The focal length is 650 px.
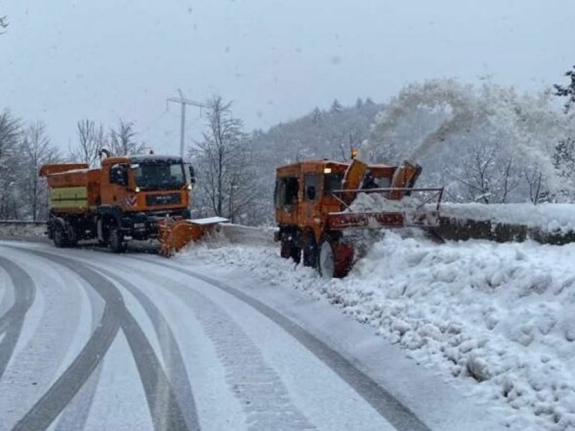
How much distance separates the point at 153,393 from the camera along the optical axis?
611 centimetres

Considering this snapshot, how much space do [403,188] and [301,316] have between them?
4.44 m

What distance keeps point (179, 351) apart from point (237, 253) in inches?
438

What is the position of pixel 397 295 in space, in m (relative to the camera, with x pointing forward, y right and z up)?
(9.84, 1.67, -1.21)

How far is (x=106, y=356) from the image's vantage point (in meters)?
7.58

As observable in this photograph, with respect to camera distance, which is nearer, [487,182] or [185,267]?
[185,267]

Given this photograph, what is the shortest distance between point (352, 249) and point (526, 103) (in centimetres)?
425

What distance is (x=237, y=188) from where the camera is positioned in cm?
5038

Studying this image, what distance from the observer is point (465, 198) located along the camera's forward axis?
53.4 metres

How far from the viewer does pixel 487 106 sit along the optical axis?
1264cm

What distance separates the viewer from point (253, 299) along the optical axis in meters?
12.0

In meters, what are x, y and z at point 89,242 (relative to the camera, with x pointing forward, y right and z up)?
(29.13, -8.90, -1.23)

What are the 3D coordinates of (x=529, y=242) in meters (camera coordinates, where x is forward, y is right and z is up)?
(10.67, 3.98, -0.45)

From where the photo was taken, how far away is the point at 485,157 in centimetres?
4894

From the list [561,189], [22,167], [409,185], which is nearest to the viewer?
[561,189]

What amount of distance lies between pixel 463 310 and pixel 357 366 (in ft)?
5.67

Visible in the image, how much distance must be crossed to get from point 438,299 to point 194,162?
49371 millimetres

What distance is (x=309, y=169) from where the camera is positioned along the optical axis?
47.2 ft

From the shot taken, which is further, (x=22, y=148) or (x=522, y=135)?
(x=22, y=148)

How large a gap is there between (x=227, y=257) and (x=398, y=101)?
734 centimetres

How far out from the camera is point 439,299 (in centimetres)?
871

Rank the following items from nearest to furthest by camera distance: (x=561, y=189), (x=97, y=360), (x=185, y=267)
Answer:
(x=97, y=360)
(x=561, y=189)
(x=185, y=267)

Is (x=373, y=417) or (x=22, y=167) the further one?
(x=22, y=167)
